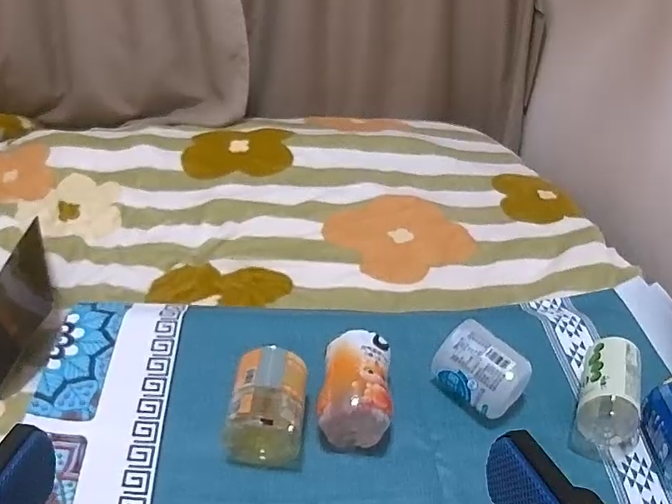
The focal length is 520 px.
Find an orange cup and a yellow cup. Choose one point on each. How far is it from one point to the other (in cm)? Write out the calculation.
Orange cup: pixel (357, 401), depth: about 37.6 cm
Yellow cup: pixel (266, 407), depth: about 37.0 cm
Difference in the image plane: about 6.9 cm
Depth difference = 37.6 - 37.0 = 0.6 cm
Distance = sqrt(difference in the image plane^2 + depth difference^2) = sqrt(6.9^2 + 0.6^2) = 6.9 cm
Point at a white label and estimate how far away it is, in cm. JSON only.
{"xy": [480, 367], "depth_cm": 40.8}
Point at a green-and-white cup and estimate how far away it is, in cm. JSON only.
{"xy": [609, 386], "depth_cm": 37.6}
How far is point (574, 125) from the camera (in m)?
1.23
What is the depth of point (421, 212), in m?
1.04
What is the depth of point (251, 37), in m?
1.38
